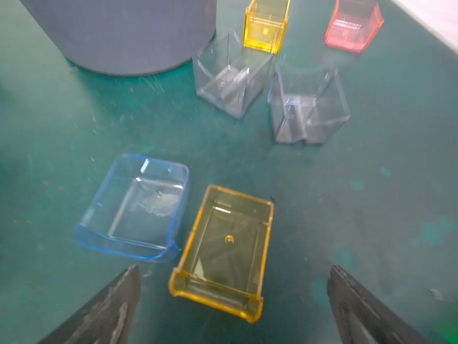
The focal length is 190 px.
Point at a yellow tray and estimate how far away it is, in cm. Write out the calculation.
Pixel: (217, 274)
Endpoints: (189, 237), (264, 264)
Size in the image = sqrt((264 - 189)^2 + (264 - 237)^2) = 80 px
True size ≈ 5.3 cm
Depth = focal length * true size / size in the image = 190 * 5.3 / 80 = 12.6 cm
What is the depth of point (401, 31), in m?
0.300
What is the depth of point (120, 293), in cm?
8.5
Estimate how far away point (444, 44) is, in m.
0.295
